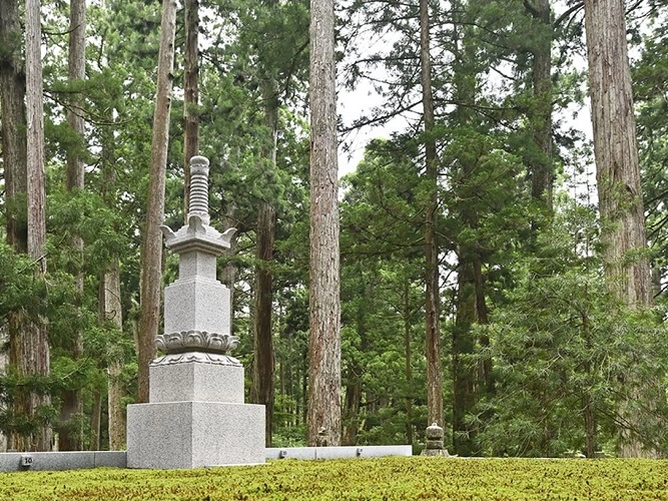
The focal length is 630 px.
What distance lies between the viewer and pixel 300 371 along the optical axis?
2760cm

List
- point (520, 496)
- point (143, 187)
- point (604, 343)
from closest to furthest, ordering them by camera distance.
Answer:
point (520, 496) < point (604, 343) < point (143, 187)

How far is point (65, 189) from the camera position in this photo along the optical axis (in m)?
12.4

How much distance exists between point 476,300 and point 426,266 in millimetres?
2670

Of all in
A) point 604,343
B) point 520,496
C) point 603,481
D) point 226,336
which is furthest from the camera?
point 604,343

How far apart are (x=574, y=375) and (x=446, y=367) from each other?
39.9 feet

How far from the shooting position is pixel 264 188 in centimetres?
1467

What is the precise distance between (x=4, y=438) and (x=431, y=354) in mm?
8674

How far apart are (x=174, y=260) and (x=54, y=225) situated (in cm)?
874

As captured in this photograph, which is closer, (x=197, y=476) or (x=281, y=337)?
(x=197, y=476)

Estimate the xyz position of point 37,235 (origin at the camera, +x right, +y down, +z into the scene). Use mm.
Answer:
(-4149, -203, 8883)

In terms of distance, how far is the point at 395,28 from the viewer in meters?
15.3

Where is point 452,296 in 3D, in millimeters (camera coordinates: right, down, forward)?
(3124, 1205, 16717)

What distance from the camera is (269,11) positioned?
15642 millimetres

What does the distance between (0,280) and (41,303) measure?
23.3 inches

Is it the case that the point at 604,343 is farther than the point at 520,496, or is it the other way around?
the point at 604,343

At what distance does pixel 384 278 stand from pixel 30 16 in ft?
39.8

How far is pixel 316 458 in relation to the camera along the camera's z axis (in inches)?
261

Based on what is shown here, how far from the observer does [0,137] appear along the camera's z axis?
10.6m

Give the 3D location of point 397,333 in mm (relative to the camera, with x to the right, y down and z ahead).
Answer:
(1977, 2588, 19817)

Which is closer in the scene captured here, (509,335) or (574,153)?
(509,335)

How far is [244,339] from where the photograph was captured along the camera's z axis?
20704 millimetres

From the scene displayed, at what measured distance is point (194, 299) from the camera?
5.58m
